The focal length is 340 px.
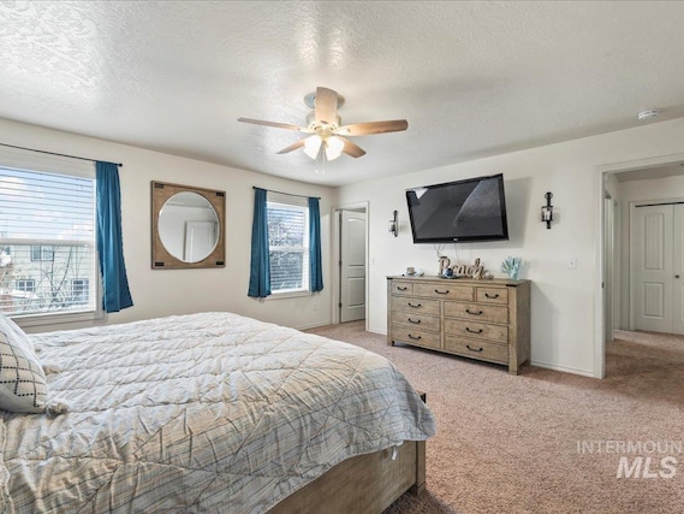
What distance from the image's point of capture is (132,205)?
3.57 metres

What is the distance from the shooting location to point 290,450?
3.66 ft

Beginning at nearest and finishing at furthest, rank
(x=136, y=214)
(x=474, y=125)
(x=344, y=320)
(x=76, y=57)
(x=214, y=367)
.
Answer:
(x=214, y=367)
(x=76, y=57)
(x=474, y=125)
(x=136, y=214)
(x=344, y=320)

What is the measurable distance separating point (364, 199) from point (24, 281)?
4059mm

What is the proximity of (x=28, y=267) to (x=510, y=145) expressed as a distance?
4.77m

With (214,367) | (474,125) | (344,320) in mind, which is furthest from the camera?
(344,320)

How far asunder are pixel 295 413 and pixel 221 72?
2.05m

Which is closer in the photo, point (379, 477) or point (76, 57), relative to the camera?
point (379, 477)

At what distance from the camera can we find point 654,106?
8.59 feet

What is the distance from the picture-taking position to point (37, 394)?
1048 mm

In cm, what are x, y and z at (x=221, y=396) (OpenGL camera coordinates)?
(-41, -48, -115)

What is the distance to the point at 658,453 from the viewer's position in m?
2.03

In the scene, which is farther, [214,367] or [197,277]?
[197,277]

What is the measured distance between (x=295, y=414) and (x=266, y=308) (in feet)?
12.2

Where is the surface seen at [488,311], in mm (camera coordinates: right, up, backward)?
(1546, -570, -3558)

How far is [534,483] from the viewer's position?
1.77 metres

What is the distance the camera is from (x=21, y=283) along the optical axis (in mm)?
2967

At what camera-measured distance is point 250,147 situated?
356cm

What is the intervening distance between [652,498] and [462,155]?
3.27 m

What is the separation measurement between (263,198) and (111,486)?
4112 mm

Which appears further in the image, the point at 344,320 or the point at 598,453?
the point at 344,320

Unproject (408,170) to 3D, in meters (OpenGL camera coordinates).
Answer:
(0.90, 1.17, -4.56)

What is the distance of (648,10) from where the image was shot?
1.61 metres
